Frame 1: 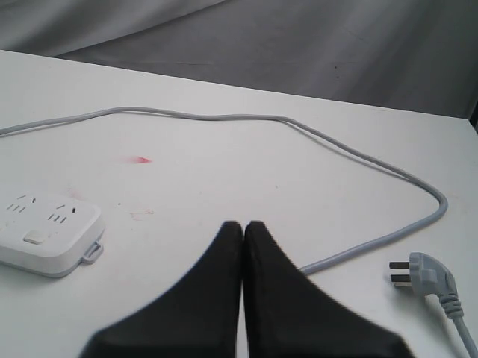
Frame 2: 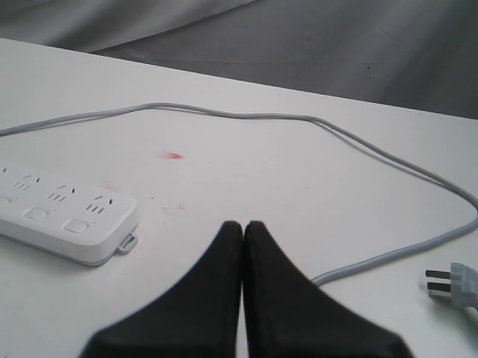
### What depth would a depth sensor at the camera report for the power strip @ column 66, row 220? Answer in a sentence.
The distance between the lens and the power strip @ column 66, row 220 is 32.7 centimetres.

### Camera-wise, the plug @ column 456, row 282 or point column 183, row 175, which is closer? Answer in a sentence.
Of the plug @ column 456, row 282 and point column 183, row 175, nearest the camera position is the plug @ column 456, row 282.

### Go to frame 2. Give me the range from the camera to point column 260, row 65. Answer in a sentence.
The camera sees point column 260, row 65 at a depth of 116.0 centimetres.

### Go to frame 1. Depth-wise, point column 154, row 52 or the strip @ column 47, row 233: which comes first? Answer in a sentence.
Of point column 154, row 52 and the strip @ column 47, row 233, the lower depth value goes to the strip @ column 47, row 233.

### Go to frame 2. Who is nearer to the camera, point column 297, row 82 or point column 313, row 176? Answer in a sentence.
Of point column 297, row 82 and point column 313, row 176, the shallower in depth is point column 313, row 176.

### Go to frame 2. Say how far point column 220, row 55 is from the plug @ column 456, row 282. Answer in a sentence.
In the real scene, point column 220, row 55 and the plug @ column 456, row 282 are separated by 100.1 centimetres, point to point.

